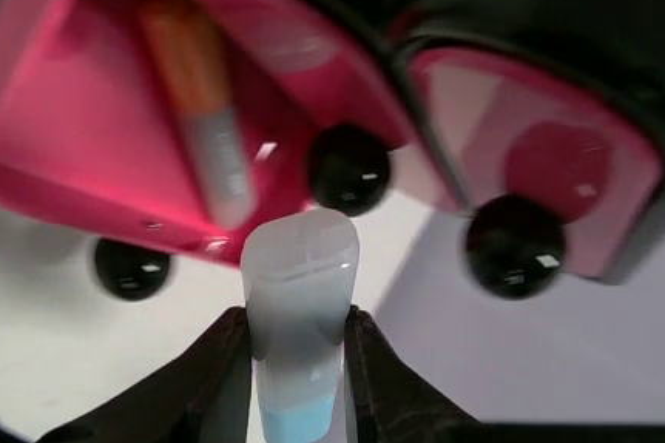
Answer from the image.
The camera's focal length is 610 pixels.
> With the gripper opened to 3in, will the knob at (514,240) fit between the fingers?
yes
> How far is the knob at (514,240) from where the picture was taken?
approx. 6.5in
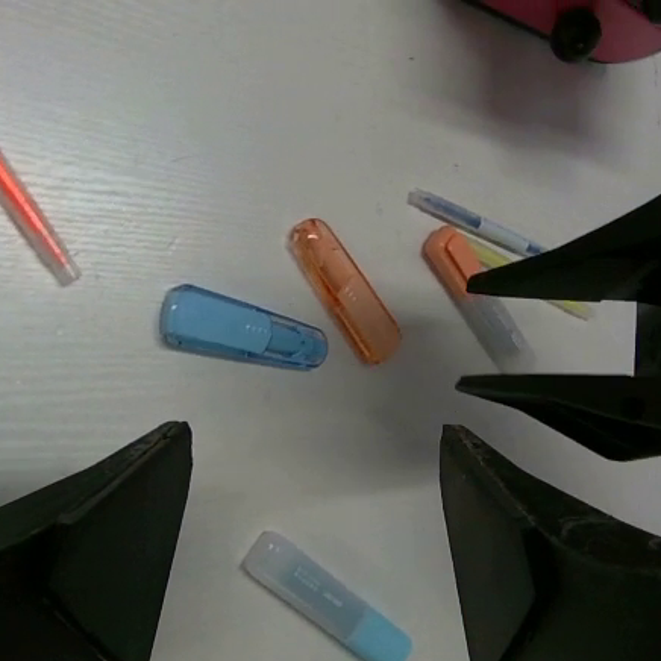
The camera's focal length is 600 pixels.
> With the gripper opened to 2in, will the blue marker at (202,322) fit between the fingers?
yes
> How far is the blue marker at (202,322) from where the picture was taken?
approx. 10.2in
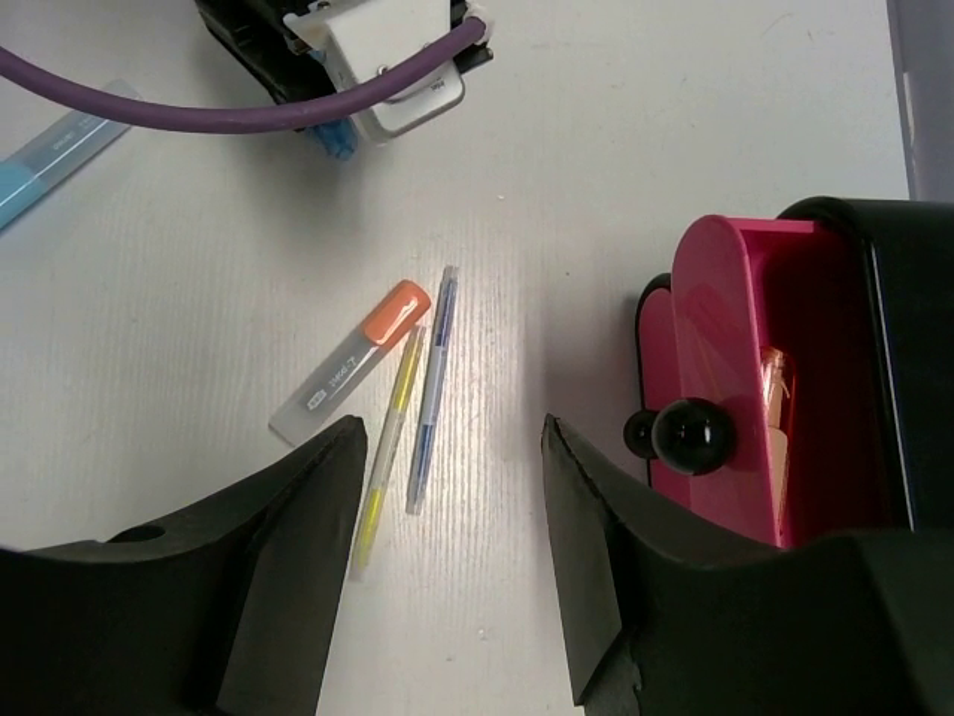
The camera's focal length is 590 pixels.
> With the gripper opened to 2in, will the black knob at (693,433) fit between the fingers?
yes
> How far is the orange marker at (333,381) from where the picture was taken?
approx. 13.2in
